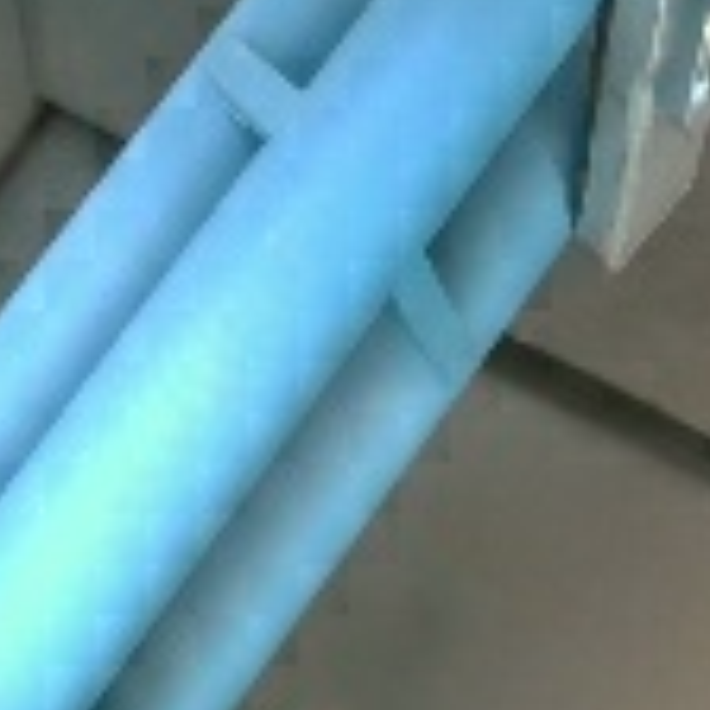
range delta the surface at (85, 3) minus the surface at (28, 687) (centimetres):
24.2
measured depth of the surface at (694, 15) (centimetres):
11.5
the surface at (136, 694) distance from viewpoint (centimetres):
14.1
deeper of the surface at (383, 256) and the surface at (427, 389):
surface at (427, 389)
the surface at (91, 161) distance to camera (centimetres):
36.7
d(the surface at (383, 256), the surface at (85, 3)) (centimetres):
27.3
